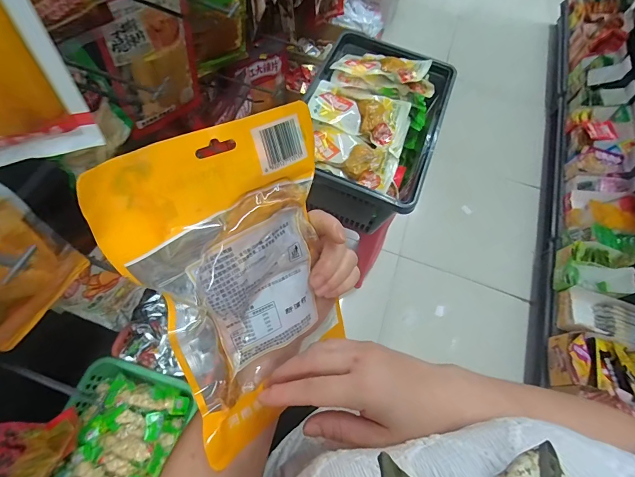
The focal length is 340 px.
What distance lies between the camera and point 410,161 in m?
0.91

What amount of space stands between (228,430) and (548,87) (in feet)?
7.37

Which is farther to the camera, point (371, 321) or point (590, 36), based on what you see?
point (590, 36)

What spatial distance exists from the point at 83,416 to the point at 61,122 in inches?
33.51

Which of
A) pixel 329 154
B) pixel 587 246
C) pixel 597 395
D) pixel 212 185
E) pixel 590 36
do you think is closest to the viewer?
pixel 212 185

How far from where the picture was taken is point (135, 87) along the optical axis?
606 mm

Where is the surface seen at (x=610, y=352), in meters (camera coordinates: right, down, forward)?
(0.910, 0.355, 1.056)

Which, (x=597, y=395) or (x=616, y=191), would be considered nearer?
(x=597, y=395)

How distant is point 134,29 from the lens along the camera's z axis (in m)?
0.55

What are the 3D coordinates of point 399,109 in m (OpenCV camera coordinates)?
(0.196, -0.307, 0.810)

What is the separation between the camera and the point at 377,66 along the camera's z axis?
85.2cm

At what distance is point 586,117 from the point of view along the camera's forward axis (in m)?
1.53

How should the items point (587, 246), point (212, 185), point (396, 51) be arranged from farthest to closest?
point (587, 246) > point (396, 51) > point (212, 185)

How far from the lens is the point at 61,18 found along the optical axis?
1.213 feet

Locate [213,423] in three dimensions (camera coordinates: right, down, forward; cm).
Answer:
(-7.7, 13.7, 25.3)

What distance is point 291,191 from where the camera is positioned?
236mm

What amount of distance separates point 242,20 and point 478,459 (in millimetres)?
873

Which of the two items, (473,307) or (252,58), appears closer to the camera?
(252,58)

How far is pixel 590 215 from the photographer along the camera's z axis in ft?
4.21

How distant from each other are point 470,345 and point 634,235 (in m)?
0.70

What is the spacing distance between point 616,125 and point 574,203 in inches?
18.88

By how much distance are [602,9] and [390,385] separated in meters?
2.57

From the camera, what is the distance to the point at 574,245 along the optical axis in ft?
3.98
